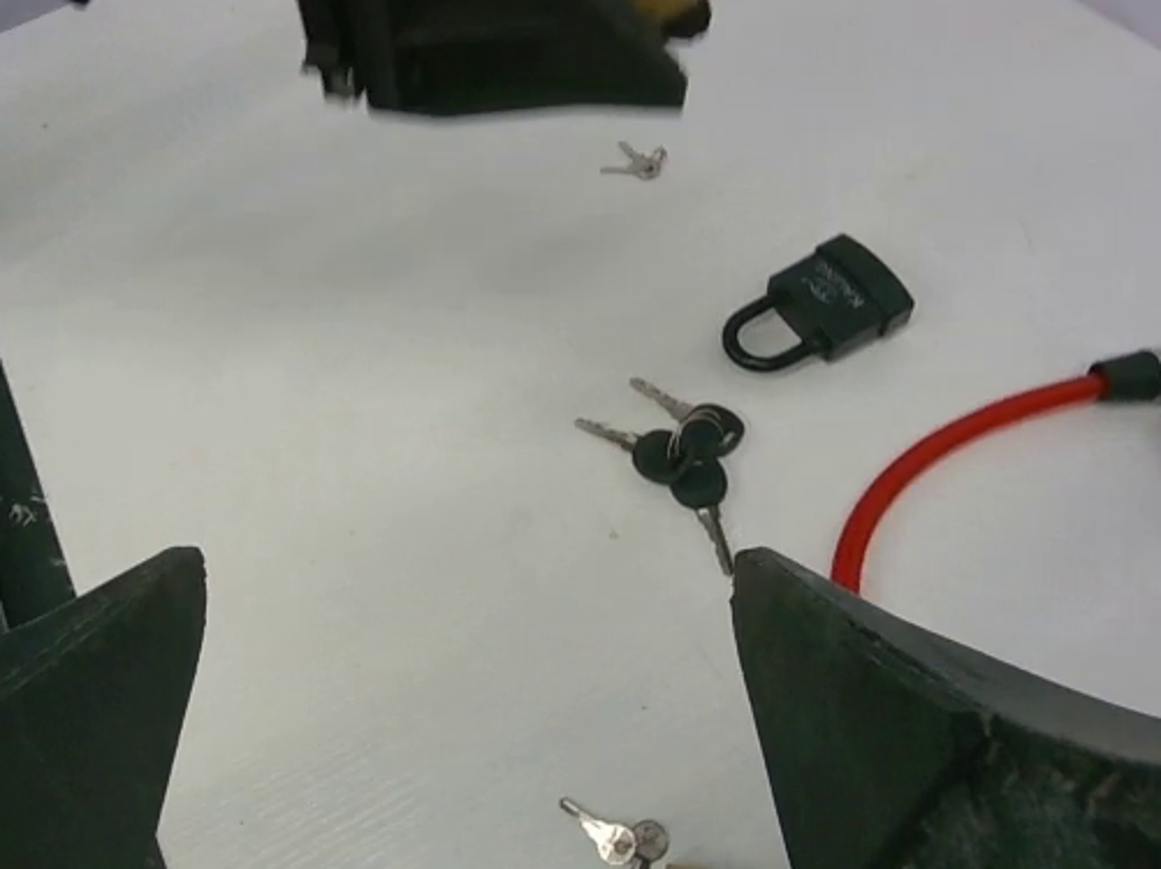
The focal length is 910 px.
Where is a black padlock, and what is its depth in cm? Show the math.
Position in the image: (840, 297)
Edges: (738, 365), (885, 269)
Apparent size = √((885 − 738)² + (365 − 269)²) = 176 px
True size ≈ 8.7 cm
Distance = focal length × true size ÷ apparent size = 910 × 8.7 ÷ 176 = 45.0 cm
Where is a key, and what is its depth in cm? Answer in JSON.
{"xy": [654, 842], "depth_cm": 35.1}
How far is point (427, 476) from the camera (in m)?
0.451
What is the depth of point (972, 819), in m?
0.078
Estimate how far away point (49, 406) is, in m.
0.504
